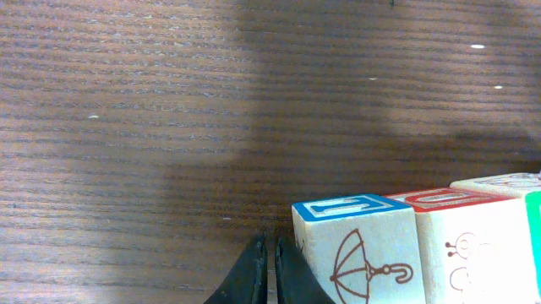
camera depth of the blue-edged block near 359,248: 7.1 centimetres.
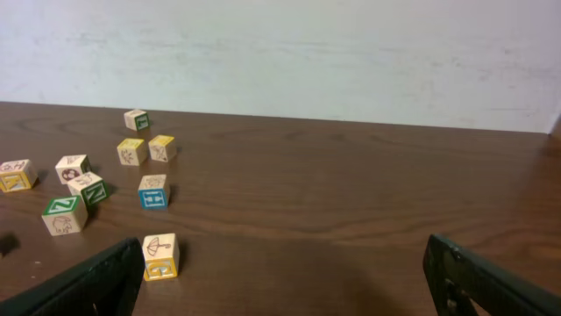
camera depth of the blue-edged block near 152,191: 34.4 centimetres.
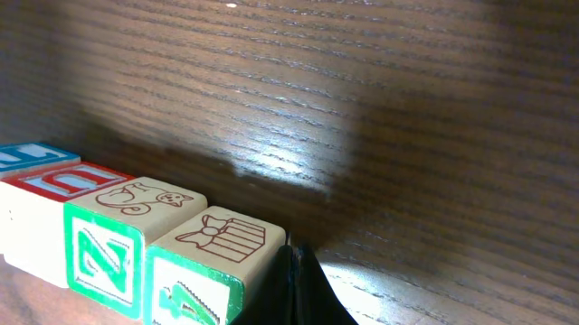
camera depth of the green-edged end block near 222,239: 8.8 centimetres.
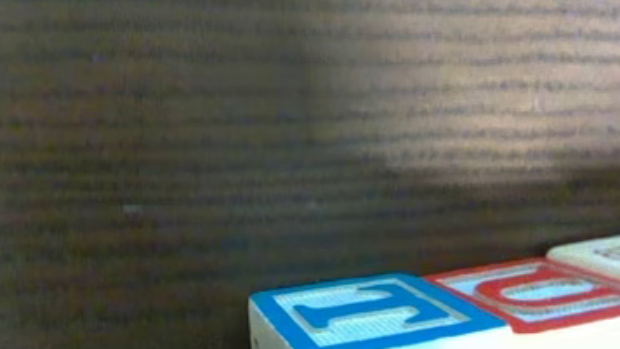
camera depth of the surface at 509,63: 11.4 centimetres.
